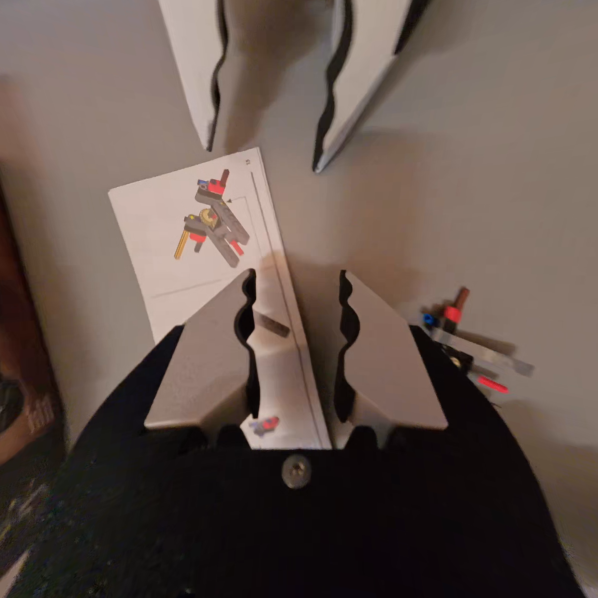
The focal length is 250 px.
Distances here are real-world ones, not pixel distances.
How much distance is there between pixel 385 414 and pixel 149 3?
0.251m

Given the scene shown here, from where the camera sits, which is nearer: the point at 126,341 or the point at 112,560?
the point at 112,560

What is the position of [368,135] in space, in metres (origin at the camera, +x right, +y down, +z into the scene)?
(0.044, -0.104, 0.160)

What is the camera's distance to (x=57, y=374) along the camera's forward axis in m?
0.188

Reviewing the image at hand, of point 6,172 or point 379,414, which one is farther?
point 6,172

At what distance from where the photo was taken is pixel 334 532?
0.042 metres

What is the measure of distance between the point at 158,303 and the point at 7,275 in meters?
0.094

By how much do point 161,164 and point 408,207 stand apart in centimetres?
16.5

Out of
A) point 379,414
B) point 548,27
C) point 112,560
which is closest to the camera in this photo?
point 112,560

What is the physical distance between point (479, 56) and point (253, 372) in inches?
8.72

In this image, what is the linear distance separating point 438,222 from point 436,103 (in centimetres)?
7.2

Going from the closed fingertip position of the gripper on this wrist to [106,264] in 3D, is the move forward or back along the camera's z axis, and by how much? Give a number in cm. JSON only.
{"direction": "forward", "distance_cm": 2.2}

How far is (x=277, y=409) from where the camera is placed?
186 mm

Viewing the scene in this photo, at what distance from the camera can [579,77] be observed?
15.1 centimetres

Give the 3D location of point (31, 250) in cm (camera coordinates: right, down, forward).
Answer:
(-18.6, -3.3, 17.4)

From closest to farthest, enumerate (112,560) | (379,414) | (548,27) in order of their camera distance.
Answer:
(112,560)
(379,414)
(548,27)

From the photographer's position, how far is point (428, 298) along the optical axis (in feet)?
0.571

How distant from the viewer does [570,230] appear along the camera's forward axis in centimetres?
16.5

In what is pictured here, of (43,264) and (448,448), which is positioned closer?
(448,448)

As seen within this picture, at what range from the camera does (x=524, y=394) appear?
0.183 metres

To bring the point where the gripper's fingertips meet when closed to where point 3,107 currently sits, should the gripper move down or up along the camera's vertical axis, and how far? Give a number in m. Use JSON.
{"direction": "up", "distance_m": 0.108}

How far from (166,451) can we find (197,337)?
0.038 meters

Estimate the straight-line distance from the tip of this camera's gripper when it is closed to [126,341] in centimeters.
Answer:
13.7

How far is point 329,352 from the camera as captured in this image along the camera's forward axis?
7.15 inches

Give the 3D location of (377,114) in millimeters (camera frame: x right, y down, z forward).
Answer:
(49, -116, 157)

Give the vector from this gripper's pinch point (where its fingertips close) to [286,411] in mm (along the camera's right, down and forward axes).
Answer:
(-10, 98, 33)

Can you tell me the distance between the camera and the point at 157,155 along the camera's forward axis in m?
0.164
